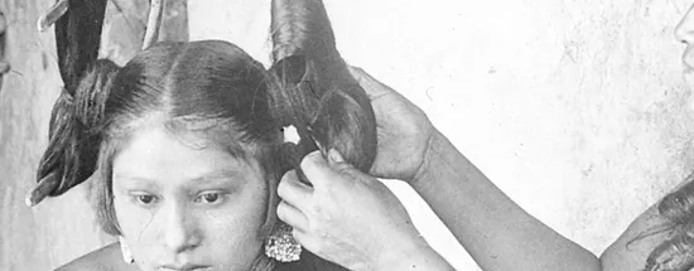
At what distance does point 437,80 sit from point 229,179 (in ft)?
1.08

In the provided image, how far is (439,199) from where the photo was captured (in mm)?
2025

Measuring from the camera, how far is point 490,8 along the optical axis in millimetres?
1971

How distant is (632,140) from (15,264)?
3.83ft

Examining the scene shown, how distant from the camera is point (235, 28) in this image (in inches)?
81.0

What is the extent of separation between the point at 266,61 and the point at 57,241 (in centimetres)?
59

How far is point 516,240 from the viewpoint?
2.07m

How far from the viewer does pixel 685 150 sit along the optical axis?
6.58 ft

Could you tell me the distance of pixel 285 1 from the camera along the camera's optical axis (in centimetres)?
197

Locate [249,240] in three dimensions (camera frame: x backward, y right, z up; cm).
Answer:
(-194, -13, -14)

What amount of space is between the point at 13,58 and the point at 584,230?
116 centimetres

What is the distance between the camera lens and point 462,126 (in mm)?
1992

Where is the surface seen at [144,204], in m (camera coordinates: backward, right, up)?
(-1.93, -0.27, -0.09)

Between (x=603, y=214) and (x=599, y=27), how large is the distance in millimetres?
306

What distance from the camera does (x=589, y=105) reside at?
1981mm

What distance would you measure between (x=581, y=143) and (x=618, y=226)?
191 millimetres

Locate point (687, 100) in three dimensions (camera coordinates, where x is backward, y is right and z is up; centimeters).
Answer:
(-192, 47, 5)

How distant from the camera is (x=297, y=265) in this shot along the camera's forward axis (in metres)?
2.02
